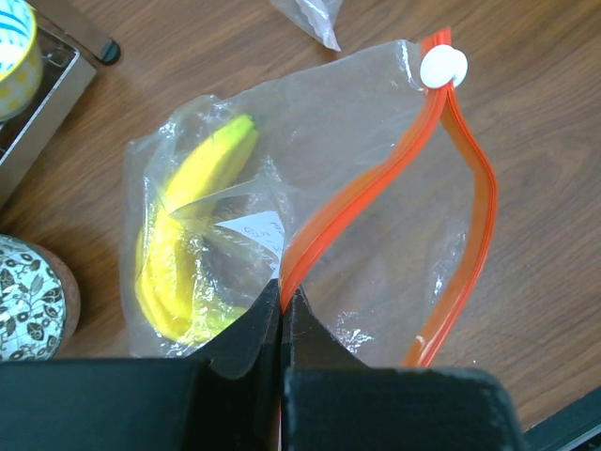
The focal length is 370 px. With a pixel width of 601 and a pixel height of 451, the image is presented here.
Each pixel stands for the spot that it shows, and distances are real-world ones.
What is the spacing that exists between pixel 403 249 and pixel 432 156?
0.081 metres

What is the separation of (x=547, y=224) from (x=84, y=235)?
0.396 m

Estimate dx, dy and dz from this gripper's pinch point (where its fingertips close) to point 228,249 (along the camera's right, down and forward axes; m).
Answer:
(-0.057, -0.007, 0.158)

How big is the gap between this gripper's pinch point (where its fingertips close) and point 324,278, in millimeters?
163

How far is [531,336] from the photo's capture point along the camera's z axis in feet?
0.975

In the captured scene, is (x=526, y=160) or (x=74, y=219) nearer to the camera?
(x=526, y=160)

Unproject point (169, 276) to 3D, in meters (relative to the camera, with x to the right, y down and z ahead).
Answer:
(-0.105, 0.037, 0.281)

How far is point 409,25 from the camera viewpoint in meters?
0.307

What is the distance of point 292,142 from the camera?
34.0cm

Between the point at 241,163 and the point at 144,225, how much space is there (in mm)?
100

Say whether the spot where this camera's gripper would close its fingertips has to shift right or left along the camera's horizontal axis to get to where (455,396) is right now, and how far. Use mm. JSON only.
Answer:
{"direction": "right", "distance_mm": 21}

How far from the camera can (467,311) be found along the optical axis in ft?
0.986

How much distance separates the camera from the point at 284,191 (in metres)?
0.338

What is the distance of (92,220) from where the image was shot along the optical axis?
0.322m

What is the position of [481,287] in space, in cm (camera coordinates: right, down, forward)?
(14.4, 4.8, 30.0)

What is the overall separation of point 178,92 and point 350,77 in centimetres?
15.3

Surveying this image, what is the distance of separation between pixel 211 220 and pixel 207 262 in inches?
1.42

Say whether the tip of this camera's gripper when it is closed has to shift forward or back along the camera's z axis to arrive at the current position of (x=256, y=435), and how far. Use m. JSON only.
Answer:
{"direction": "back", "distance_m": 0.086}

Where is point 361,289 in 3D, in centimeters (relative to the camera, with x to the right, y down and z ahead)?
(4.6, 5.1, 30.6)

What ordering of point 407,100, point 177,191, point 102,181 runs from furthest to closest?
point 407,100
point 102,181
point 177,191

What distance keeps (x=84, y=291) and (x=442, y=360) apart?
0.315 meters

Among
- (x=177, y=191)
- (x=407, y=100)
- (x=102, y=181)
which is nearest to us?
(x=177, y=191)

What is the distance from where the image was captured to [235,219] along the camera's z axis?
0.321 meters

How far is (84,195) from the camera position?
0.323m

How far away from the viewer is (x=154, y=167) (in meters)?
0.315

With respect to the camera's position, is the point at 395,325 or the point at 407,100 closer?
the point at 395,325
